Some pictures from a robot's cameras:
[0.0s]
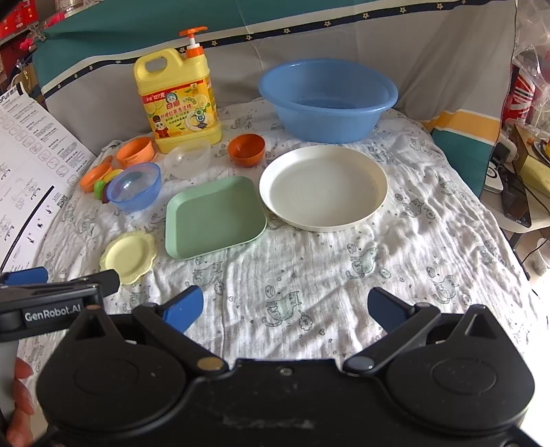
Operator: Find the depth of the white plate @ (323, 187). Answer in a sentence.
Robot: The distance between the lens and the white plate @ (323, 187) is 38.0 cm.
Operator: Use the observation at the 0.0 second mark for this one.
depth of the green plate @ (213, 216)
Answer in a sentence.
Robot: The distance from the camera to the green plate @ (213, 216) comes out to 36.1 cm.
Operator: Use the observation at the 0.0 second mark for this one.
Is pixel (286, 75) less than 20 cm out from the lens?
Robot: No.
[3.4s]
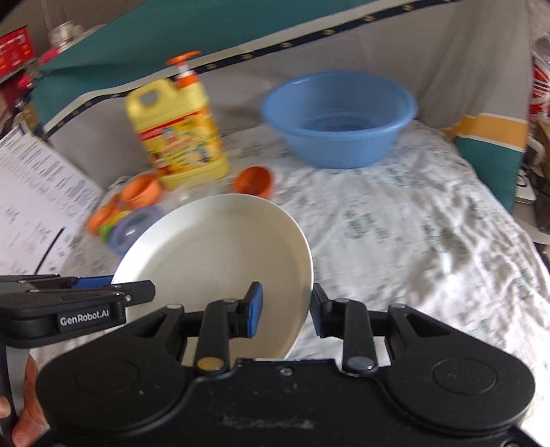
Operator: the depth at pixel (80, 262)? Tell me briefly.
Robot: The distance from the camera to pixel (80, 262) is 42.3 cm.
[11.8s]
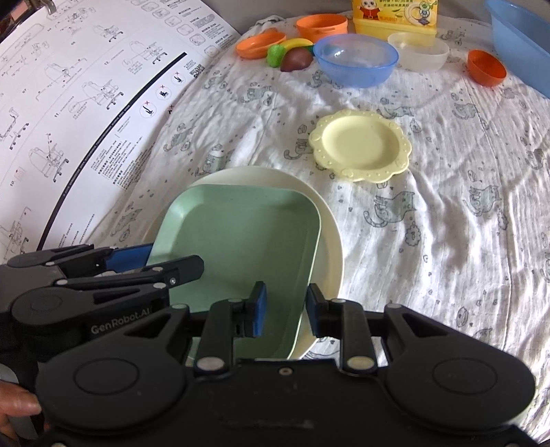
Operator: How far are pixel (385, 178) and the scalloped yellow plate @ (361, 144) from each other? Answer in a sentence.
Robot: The actual distance between pixel (385, 178) and the scalloped yellow plate @ (361, 144) is close to 4.9 cm.
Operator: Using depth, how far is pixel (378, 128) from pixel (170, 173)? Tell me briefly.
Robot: The straight-line distance between pixel (378, 128) and pixel (170, 173) is 24.7 cm.
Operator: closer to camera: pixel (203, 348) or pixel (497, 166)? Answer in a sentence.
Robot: When pixel (203, 348) and pixel (497, 166) are compared by distance to the camera, the closer is pixel (203, 348).
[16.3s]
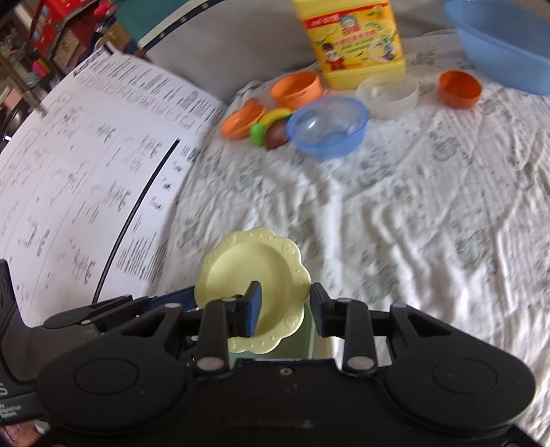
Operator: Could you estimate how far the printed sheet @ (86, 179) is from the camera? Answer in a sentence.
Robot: Measured from the camera, the printed sheet @ (86, 179) is 39.2 cm away.
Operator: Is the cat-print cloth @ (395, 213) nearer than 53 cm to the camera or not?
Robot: Yes.
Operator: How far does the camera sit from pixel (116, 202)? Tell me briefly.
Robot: The z-distance from the camera to pixel (116, 202) is 41.2 cm.
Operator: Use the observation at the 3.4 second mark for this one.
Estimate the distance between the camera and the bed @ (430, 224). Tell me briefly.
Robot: The bed @ (430, 224) appears at a camera distance of 30.0 cm.
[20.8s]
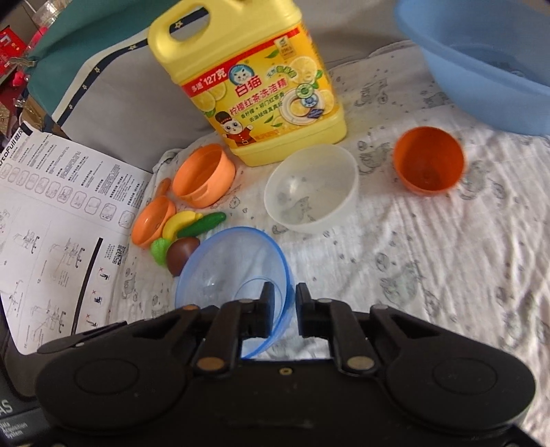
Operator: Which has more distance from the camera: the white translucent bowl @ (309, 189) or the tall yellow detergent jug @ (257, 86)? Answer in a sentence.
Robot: When the tall yellow detergent jug @ (257, 86) and the white translucent bowl @ (309, 189) are compared by camera distance, the farther is the white translucent bowl.
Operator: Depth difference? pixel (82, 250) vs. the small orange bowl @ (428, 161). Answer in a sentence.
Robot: The distance from the camera to pixel (82, 250) exceeds that to the small orange bowl @ (428, 161) by 18.4 cm.
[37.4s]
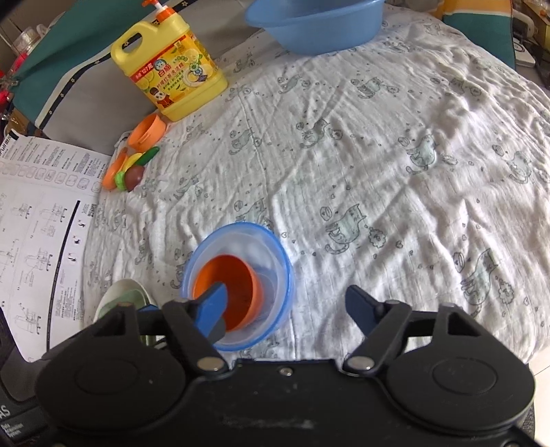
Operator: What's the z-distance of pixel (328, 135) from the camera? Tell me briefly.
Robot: The range from the camera to pixel (328, 135) is 27.6 cm.
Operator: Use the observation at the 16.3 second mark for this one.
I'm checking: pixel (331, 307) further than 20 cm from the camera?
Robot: No.
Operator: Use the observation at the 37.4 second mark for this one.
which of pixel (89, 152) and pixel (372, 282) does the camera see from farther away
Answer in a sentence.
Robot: Between pixel (89, 152) and pixel (372, 282), the greater distance from the camera belongs to pixel (89, 152).
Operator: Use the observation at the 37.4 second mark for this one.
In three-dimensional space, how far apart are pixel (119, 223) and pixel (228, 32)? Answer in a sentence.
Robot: The direct distance between pixel (119, 223) and pixel (228, 32) works out to 47.0 cm.
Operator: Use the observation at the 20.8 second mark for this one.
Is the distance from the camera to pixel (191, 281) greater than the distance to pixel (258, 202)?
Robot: No.
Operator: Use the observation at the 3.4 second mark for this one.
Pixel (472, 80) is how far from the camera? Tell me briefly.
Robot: Measured from the camera, pixel (472, 80) is 36.6 cm away.
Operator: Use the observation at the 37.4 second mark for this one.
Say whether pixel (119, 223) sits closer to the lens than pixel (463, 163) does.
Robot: No.
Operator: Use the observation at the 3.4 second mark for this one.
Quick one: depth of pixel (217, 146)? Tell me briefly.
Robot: The distance from the camera to pixel (217, 146) is 45.5 cm.
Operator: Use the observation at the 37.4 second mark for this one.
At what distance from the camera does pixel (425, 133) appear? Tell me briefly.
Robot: Pixel (425, 133) lies at roughly 21.9 cm from the camera.
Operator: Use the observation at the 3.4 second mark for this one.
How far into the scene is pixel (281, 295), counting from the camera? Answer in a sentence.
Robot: The distance from the camera to pixel (281, 295) comes out to 15.5 cm.
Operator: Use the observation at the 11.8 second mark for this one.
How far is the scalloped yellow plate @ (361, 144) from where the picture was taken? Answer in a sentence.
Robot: The estimated depth of the scalloped yellow plate @ (361, 144) from the camera is 23.3 cm.
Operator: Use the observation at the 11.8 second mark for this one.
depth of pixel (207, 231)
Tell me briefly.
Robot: Pixel (207, 231) is at a depth of 19.6 cm.
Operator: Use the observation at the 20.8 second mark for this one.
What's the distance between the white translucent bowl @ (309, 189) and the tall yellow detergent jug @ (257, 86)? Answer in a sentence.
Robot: From the white translucent bowl @ (309, 189) to the tall yellow detergent jug @ (257, 86) it is 12.0 cm.
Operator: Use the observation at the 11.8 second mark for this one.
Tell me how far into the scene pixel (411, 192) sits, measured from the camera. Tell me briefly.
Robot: The range from the camera to pixel (411, 192) is 19.7 cm.
